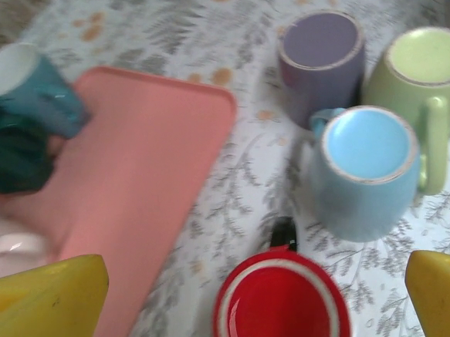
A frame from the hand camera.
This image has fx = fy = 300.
1. If the camera image were flipped horizontally, on which side of the light blue mug seen at (364,171) would the green mug seen at (26,163) appear, right or left?
right
2. Viewed from the camera, which direction does the green mug seen at (26,163) move if it trades places with the light blue mug seen at (364,171): right or left?
right
3. In a Cartesian frame with y pointing up over the image, would subtracting the y of the green mug seen at (26,163) from the y of the purple mug seen at (321,50) give a positive or negative number?
positive
4. Does the green mug seen at (26,163) fail to be nearer the lens than the light blue mug seen at (364,171)?
yes
